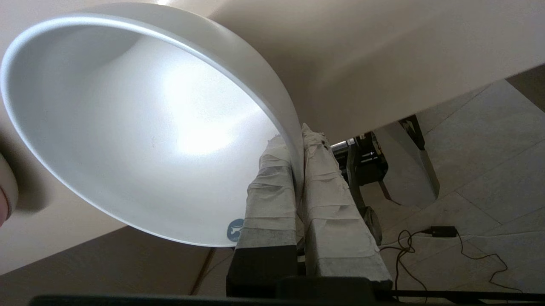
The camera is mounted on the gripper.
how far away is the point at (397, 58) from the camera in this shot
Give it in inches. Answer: I'd estimate 6.1 inches.
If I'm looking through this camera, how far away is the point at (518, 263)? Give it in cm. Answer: Its depth is about 145.3 centimeters.
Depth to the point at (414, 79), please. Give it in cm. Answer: The point at (414, 79) sits about 16.0 centimeters away.
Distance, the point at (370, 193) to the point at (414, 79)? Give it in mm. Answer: Best guess: 1323 millimeters.
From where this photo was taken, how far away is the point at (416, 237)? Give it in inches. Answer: It's 59.2 inches away.
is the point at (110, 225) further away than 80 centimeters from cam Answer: No.
